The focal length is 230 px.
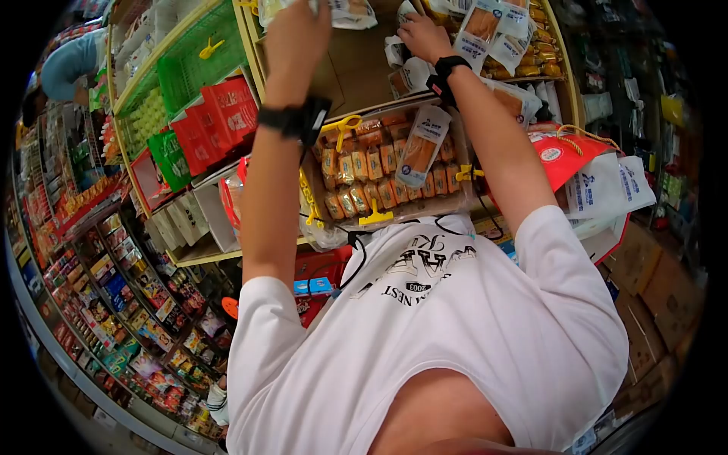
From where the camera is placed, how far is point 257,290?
23.6cm

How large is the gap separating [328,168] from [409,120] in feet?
0.838

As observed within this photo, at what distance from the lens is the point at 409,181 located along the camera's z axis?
564 mm

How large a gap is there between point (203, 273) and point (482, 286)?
2302mm

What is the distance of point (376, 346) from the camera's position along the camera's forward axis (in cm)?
19.1

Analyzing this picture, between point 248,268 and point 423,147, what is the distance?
0.461m

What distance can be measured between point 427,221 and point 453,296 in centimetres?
33.4

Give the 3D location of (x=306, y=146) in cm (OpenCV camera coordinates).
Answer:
(-7.5, -9.4, 31.0)

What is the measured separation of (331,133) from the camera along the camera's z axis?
641 mm

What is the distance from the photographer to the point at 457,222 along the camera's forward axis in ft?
1.701

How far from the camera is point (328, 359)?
189 mm

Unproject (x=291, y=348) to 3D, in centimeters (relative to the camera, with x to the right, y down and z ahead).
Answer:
(-7.4, 14.5, 21.3)

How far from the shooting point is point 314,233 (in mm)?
586

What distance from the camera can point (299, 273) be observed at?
1.493 metres

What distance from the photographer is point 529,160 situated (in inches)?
8.67

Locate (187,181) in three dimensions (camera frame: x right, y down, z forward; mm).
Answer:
(-566, -106, 604)

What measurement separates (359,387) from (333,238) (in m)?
0.457
